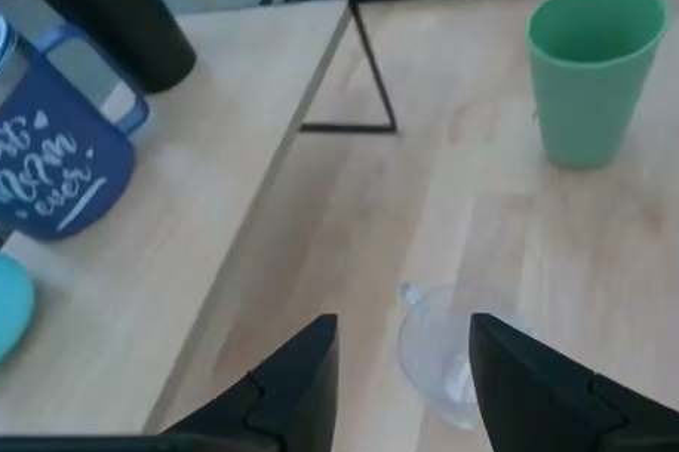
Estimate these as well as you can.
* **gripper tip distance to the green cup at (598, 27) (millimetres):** 335
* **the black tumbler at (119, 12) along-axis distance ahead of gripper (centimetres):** 27
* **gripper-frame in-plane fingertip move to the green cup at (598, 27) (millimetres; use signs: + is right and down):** [158, -93]
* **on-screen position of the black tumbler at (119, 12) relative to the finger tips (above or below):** above
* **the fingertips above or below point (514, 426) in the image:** above
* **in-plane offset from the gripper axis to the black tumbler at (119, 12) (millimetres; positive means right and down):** [-180, -101]
